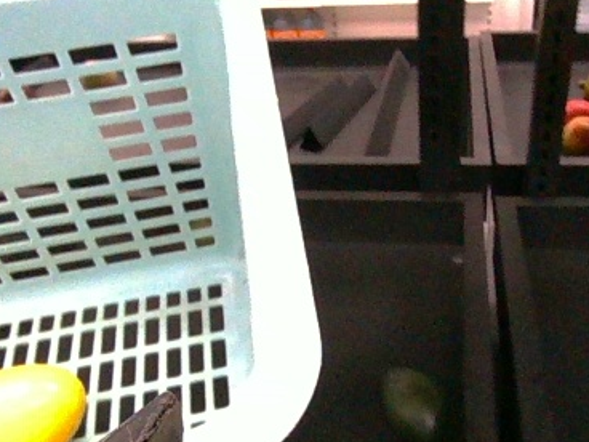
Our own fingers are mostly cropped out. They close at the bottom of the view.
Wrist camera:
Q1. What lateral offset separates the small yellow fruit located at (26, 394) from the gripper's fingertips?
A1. left by 0.191 m

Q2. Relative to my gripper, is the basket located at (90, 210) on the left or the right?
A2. left

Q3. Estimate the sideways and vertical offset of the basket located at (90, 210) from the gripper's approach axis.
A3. left by 0.192 m / down by 0.088 m

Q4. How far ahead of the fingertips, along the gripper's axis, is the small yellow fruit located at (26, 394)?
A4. 0.169 m

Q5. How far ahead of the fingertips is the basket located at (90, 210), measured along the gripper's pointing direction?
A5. 0.278 m

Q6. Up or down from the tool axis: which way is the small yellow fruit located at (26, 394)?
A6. down

